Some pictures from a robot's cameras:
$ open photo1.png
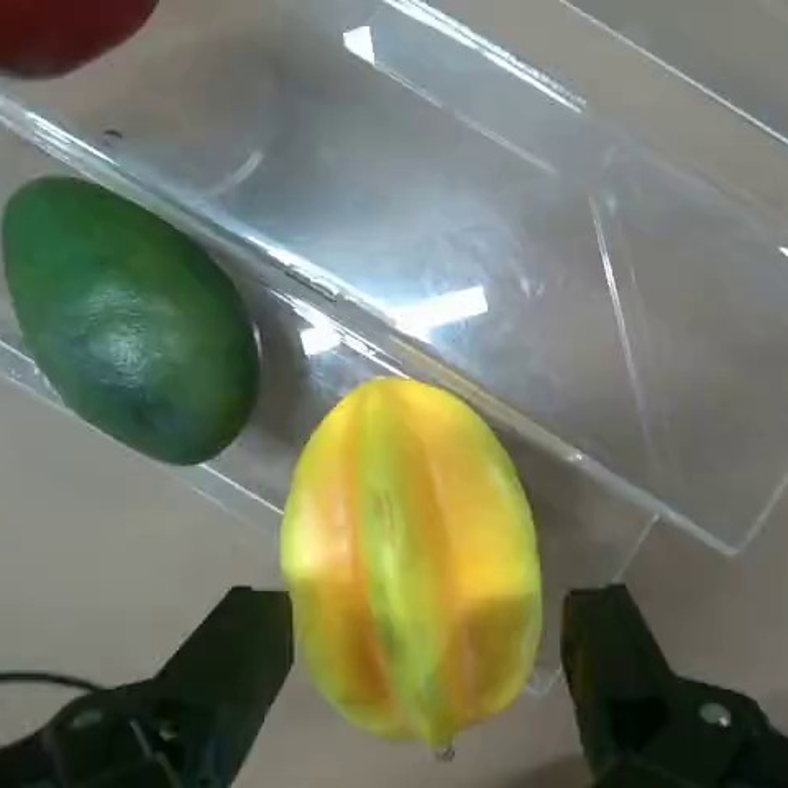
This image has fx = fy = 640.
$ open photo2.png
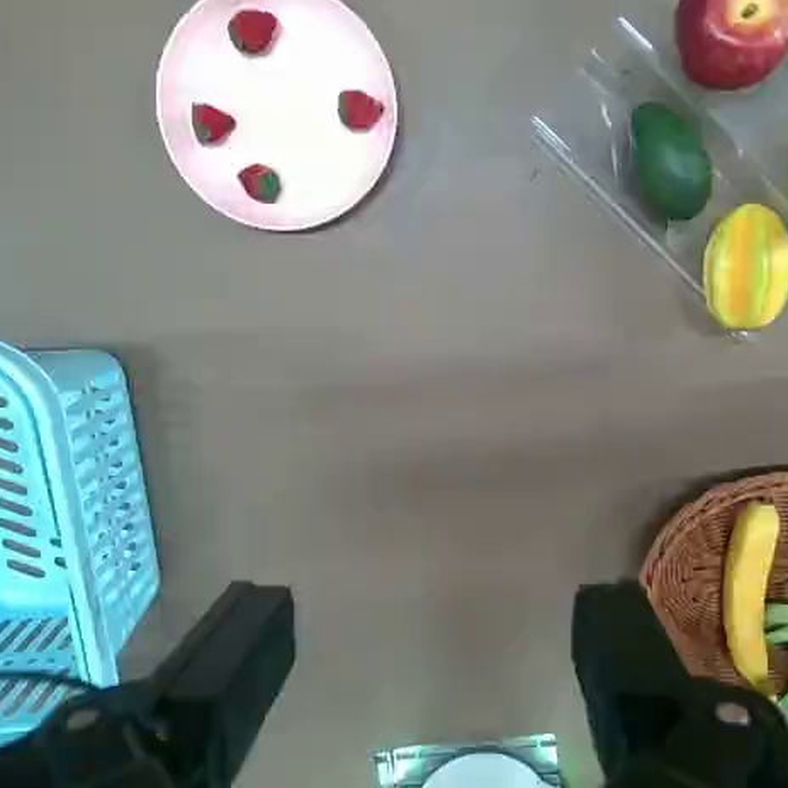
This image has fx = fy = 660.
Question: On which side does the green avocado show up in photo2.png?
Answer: right

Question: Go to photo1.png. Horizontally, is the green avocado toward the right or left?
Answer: left

